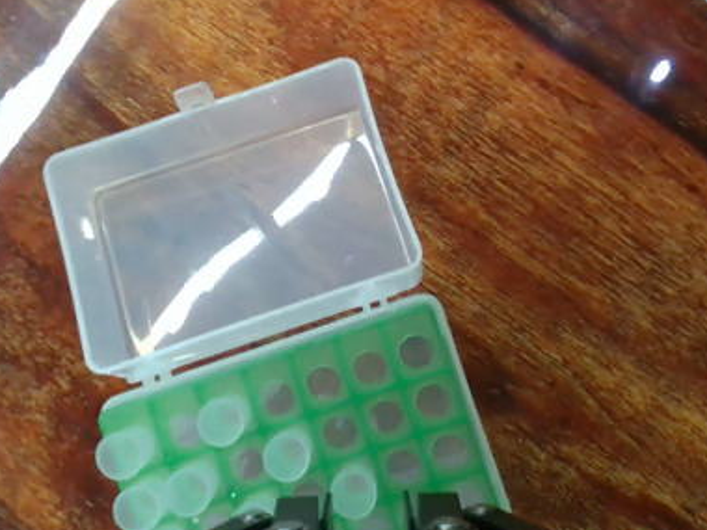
The picture puts pixel (259, 53) at a depth of 42.7 cm.
The estimated distance from pixel (209, 477) to pixel (629, 512) is 23.1 cm.
When pixel (629, 512) and pixel (361, 428) are compared by camera distance, the farther is pixel (629, 512).
The nearer to the camera, of pixel (209, 477) and pixel (339, 2), is pixel (209, 477).
